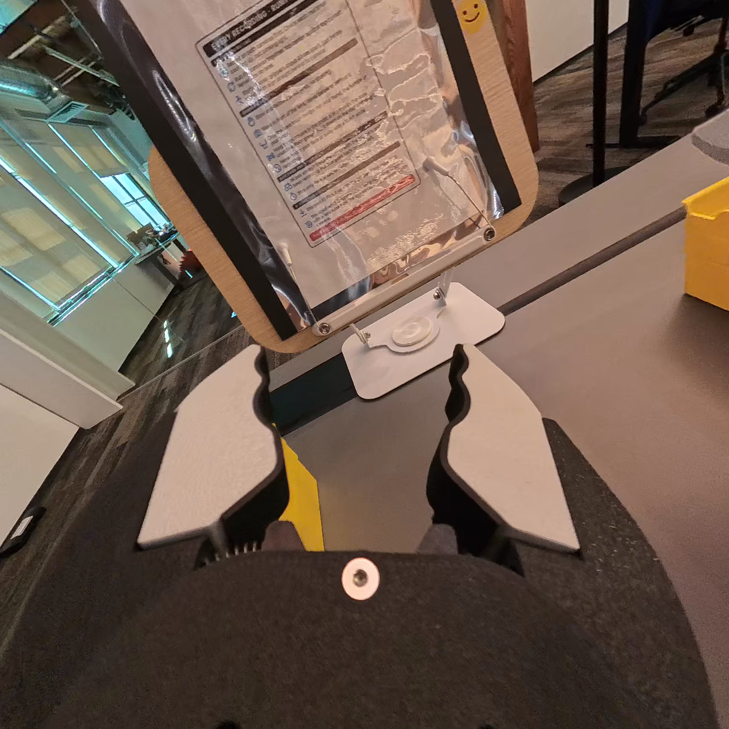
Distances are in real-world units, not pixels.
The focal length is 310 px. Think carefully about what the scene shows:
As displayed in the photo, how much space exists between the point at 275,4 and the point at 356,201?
0.156 m

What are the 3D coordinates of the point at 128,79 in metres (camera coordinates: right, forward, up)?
(-0.197, 0.255, 0.238)

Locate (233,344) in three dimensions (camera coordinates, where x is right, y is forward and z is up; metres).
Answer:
(-1.140, 2.659, 0.173)

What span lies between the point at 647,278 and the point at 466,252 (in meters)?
0.234

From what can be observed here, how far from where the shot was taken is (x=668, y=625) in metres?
0.048

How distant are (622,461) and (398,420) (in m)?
0.209

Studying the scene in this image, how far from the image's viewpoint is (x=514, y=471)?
72mm

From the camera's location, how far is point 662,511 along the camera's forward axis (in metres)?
0.217

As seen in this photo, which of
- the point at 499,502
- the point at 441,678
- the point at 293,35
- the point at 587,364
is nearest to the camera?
the point at 441,678

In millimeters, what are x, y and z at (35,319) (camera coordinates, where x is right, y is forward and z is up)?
(-2720, 2528, 369)

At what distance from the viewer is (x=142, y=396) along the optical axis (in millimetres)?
2787

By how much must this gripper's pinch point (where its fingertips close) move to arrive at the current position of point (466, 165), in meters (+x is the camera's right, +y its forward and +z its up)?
(0.101, 0.155, 0.186)

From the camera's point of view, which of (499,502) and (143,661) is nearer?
(143,661)

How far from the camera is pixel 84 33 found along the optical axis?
4167 mm

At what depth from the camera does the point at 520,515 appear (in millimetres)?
63

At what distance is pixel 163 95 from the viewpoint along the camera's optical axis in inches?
10.24

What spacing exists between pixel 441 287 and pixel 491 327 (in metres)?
0.100

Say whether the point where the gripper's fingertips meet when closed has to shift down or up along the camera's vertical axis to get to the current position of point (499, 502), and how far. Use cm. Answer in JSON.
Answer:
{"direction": "down", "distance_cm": 3.8}

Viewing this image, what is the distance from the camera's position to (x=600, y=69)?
1.353m

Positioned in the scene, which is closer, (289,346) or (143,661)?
(143,661)

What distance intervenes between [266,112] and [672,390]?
1.419ft

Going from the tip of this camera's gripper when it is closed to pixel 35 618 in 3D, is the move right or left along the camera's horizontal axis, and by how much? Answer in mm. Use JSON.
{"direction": "left", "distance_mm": 50}

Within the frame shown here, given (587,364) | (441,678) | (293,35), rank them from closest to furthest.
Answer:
(441,678), (293,35), (587,364)

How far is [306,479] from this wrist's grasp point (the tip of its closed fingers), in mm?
242

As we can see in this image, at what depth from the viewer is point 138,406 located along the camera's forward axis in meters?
2.661

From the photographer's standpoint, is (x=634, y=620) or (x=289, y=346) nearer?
(x=634, y=620)
